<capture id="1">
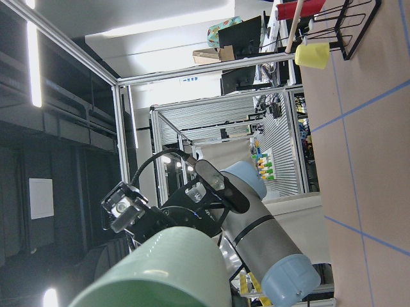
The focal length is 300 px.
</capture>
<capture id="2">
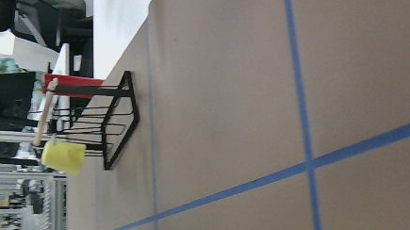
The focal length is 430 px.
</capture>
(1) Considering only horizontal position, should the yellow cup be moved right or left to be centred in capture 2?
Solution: Right
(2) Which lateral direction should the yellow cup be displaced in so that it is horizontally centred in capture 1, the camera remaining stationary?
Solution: Left
